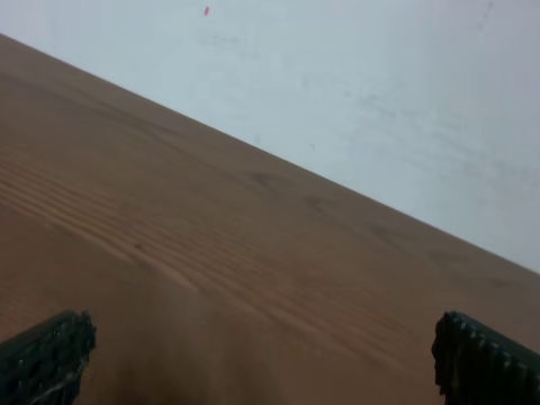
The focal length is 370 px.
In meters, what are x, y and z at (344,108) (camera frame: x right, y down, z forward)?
(0.113, -0.142, 0.553)

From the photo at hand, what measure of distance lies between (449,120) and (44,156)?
1.745 feet

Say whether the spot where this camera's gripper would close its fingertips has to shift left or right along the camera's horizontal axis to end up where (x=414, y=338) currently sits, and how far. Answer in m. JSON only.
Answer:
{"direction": "right", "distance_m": 0.151}

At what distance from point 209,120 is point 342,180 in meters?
0.239

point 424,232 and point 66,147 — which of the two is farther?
point 424,232

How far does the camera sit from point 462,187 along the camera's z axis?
0.582m

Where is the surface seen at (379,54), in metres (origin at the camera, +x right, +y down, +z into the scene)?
(0.154, -0.208, 0.514)

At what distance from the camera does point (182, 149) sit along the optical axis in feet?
1.658

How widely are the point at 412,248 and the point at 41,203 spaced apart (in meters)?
0.469

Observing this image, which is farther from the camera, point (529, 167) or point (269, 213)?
point (529, 167)

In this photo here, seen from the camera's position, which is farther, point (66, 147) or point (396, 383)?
point (66, 147)

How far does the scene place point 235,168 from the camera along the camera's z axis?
0.520 meters

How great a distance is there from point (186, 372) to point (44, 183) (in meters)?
0.228

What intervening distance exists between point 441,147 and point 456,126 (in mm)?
36

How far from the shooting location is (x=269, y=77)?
549 millimetres

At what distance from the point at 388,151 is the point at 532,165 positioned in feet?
0.700

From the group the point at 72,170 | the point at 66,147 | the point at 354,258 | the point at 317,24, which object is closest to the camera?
the point at 72,170

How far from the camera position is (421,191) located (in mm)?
596

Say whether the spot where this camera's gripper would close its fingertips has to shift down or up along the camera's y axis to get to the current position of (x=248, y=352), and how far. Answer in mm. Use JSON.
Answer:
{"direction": "down", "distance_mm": 84}

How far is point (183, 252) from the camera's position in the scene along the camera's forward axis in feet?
1.131

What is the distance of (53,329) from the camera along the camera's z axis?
83mm

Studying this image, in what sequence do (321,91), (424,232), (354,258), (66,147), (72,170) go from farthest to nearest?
(424,232)
(321,91)
(354,258)
(66,147)
(72,170)

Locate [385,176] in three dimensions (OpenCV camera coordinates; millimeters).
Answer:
(186, -43, 593)

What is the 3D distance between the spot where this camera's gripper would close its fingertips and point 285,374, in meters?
0.214

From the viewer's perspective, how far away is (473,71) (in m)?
0.507

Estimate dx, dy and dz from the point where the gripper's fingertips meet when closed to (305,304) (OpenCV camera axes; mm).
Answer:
(37, 65, 259)

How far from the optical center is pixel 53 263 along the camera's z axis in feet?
0.915
